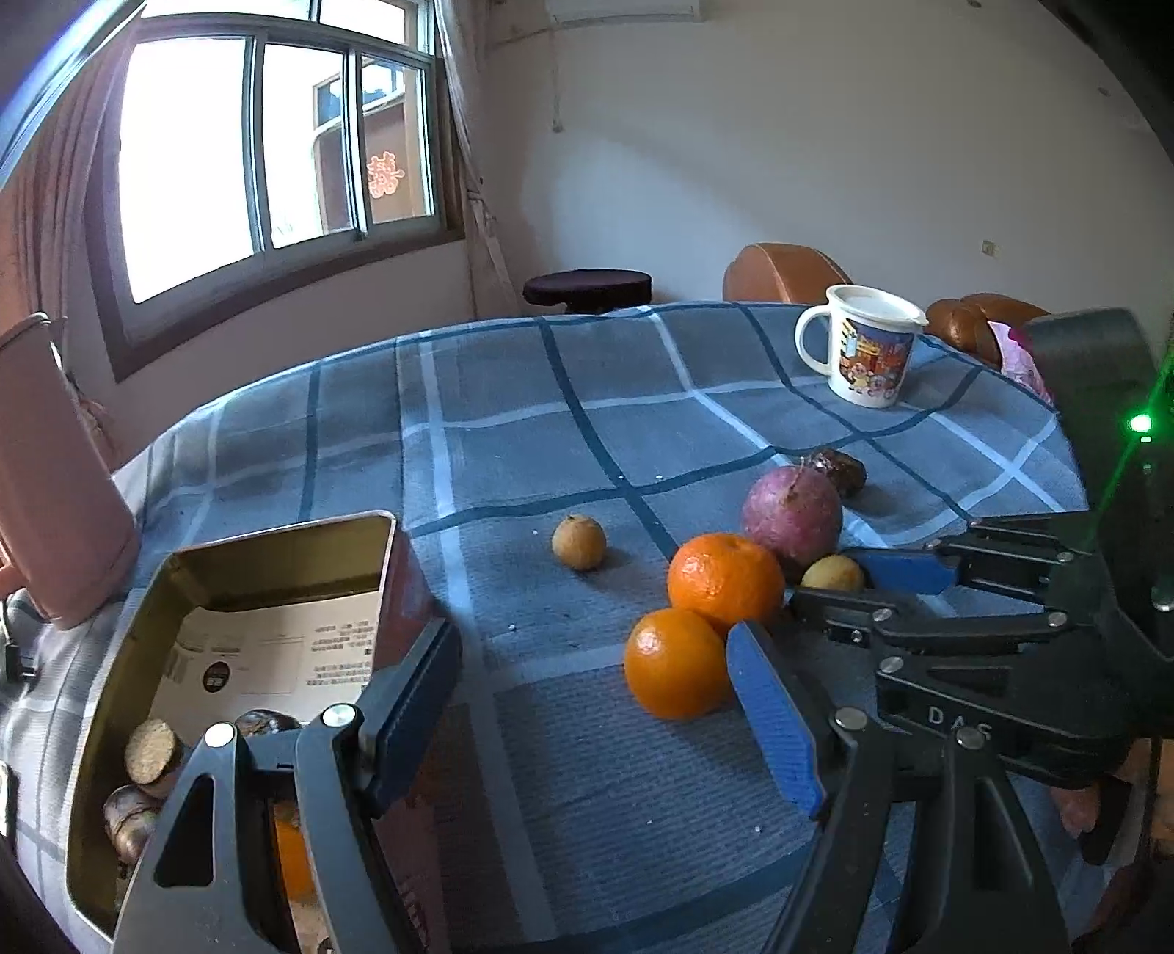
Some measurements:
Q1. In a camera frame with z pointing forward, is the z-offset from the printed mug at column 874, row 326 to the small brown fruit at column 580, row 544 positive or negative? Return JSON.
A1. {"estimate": "negative"}

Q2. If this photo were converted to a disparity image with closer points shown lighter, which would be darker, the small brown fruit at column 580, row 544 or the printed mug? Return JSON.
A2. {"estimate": "the printed mug"}

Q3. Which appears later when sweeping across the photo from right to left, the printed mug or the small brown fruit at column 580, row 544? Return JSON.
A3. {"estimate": "the small brown fruit"}

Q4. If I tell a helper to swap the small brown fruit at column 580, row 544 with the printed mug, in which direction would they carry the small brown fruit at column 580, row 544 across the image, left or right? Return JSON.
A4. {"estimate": "right"}

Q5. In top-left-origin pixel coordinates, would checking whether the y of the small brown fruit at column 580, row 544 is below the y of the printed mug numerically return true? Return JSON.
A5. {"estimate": "no"}

